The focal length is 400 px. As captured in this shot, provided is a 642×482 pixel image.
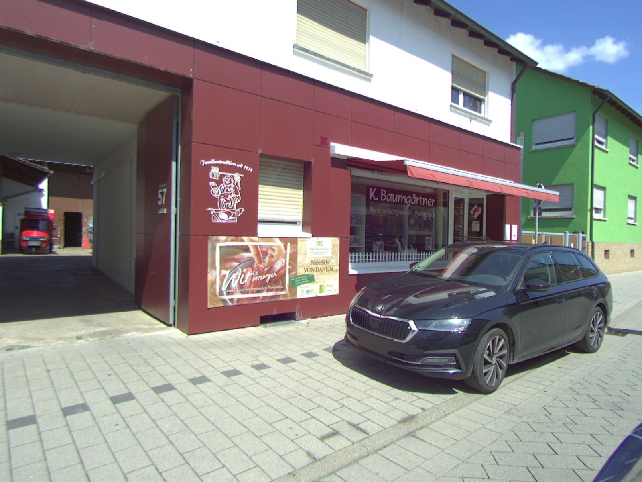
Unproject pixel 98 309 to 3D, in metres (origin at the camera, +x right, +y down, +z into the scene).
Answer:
(-3.98, 1.17, 7.15)

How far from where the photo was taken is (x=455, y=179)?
7.03 meters

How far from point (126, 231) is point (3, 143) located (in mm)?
3998

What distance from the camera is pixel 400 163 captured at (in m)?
6.81

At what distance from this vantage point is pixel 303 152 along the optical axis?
672 centimetres

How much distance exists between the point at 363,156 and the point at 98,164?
9.35 metres

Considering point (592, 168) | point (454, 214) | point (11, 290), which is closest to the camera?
point (11, 290)

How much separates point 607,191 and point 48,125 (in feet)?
66.7

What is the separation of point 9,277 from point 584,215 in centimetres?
1954

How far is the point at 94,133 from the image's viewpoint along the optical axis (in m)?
8.77

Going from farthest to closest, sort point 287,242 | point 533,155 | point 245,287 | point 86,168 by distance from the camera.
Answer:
point 533,155
point 86,168
point 287,242
point 245,287

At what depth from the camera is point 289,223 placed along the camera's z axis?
6995mm

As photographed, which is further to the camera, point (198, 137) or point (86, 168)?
point (86, 168)

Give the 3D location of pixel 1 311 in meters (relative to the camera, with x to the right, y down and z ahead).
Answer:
(-5.38, 1.13, 6.72)

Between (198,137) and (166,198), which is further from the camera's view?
(166,198)

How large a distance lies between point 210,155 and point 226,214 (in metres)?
0.85

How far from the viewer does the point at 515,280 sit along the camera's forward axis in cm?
442

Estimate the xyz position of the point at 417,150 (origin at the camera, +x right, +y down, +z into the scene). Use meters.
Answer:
(2.07, -1.87, 8.56)

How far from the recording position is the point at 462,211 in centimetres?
1220

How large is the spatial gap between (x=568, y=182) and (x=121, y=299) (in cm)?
1711

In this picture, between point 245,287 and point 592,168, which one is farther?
point 592,168

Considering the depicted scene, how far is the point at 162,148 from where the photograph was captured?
21.1 feet

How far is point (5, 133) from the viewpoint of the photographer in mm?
8927
